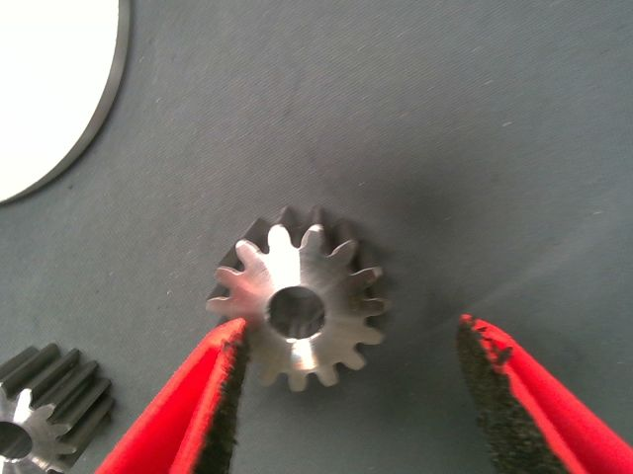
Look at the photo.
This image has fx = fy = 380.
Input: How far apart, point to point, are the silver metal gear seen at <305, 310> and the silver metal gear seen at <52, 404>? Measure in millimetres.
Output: 87mm
